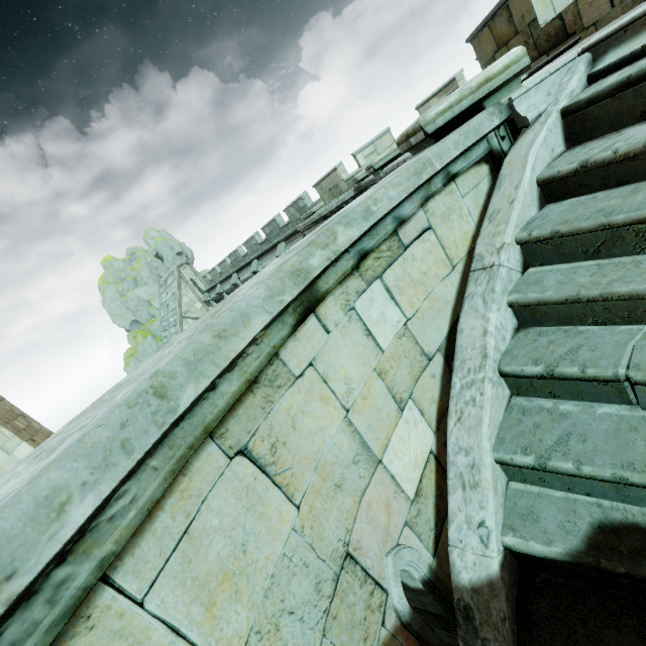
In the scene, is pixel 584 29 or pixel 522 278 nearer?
pixel 522 278

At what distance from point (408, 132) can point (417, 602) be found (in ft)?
12.4

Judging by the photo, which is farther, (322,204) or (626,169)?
(322,204)

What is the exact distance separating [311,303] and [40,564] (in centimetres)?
138

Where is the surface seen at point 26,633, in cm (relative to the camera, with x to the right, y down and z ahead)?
(-65, 68, 71)

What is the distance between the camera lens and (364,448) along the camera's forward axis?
1.92 meters

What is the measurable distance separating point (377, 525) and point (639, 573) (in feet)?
3.91

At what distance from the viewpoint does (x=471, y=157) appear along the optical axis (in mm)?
2703

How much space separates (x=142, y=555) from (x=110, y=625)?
158 millimetres

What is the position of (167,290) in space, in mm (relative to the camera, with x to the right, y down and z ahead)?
(-15661, -3294, 32438)

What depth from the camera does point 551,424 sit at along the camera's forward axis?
196cm

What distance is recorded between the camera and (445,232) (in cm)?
269

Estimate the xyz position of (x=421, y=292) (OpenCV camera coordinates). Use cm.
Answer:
(78, -24, 254)

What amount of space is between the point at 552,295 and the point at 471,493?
1.35 meters

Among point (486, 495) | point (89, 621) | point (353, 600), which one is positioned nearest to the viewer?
point (89, 621)

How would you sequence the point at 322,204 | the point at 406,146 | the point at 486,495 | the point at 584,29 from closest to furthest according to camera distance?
1. the point at 486,495
2. the point at 406,146
3. the point at 584,29
4. the point at 322,204

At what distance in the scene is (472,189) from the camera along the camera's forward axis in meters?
2.80

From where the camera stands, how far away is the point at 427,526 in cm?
216

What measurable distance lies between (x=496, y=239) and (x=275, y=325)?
1893 mm

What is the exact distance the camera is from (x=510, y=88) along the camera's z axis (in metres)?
2.64

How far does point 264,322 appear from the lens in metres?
1.48

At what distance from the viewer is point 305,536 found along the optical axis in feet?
4.83

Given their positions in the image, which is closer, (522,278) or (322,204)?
(522,278)
